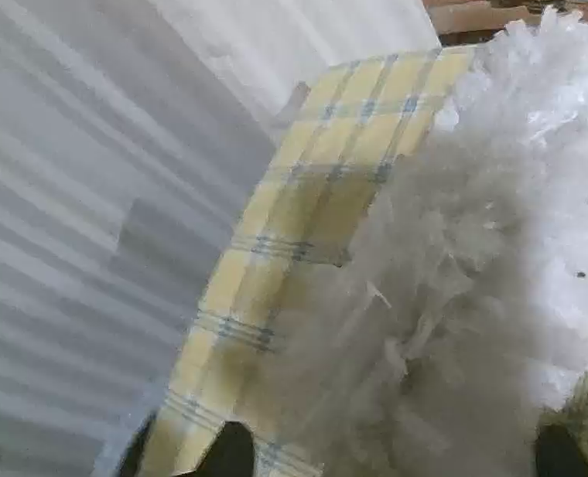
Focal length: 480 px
1. In this picture, how far from the camera is the point at (387, 379), in mm?
around 116 millimeters
2. How much farther than the white fluffy duster located at (514, 223) is the point at (241, 80) from the camera, in mm?
around 184 millimeters
3. How far off is the point at (334, 39) from whoever took this picture, in mm?
around 357 millimeters
4. The point at (497, 247) or the point at (189, 266), which one's closer?
the point at (497, 247)
5. Is the camera closer to the point at (538, 158) than to the point at (156, 103)? (yes/no)
yes
6. Next, the distance between the white fluffy duster located at (514, 223) and the point at (189, 266). Report lengths in mm.
around 382 millimeters
